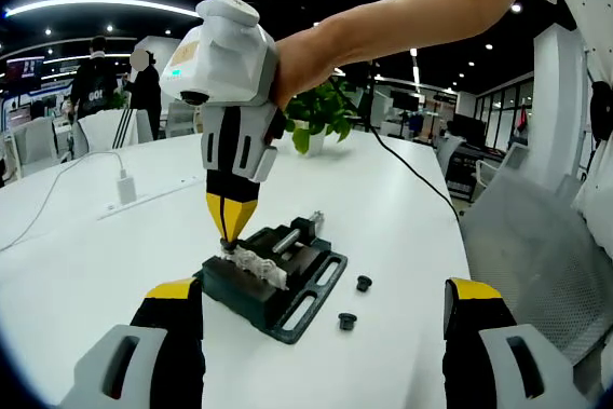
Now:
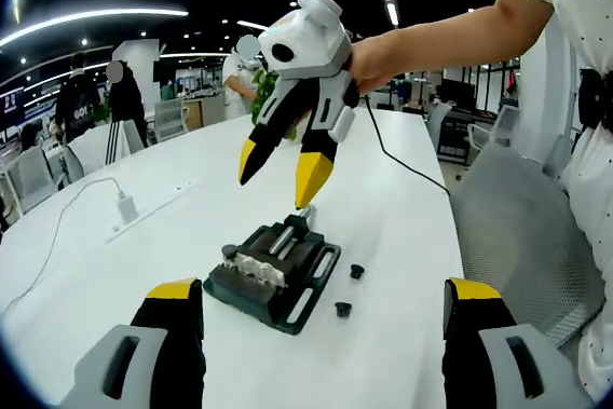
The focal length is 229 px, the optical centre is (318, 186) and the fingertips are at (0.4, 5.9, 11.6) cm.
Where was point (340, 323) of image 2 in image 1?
[344, 334]
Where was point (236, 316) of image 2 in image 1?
[229, 315]
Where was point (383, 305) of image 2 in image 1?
[388, 319]
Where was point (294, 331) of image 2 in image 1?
[290, 339]
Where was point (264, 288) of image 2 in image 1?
[262, 287]
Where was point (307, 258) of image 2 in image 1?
[311, 264]
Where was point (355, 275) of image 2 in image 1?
[362, 287]
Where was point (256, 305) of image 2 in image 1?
[251, 305]
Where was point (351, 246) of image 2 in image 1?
[359, 258]
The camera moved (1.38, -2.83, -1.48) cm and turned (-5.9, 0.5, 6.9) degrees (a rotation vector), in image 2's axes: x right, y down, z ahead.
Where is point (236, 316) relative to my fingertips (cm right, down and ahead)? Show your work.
In image 1: (229, 315)
Lens distortion: too large to triangulate
Depth by eye: about 21.3 cm
Right of the camera: about -9.1 cm
Down from the camera: about 14.6 cm
From the fingertips = (right, down, depth) - fingertips = (-9.1, 14.6, 21.3) - (0.4, 5.9, 11.6) = (-9.5, 8.7, 9.7) cm
Between the fingers? no
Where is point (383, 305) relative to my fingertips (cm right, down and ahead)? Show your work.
In image 1: (388, 319)
Lens distortion: too large to triangulate
Depth by eye: about 23.1 cm
Right of the camera: about 7.6 cm
Down from the camera: about 13.9 cm
From the fingertips = (right, down, depth) - fingertips = (7.6, 13.9, 23.1) - (0.4, 5.9, 11.6) = (7.2, 8.0, 11.5) cm
Between the fingers? no
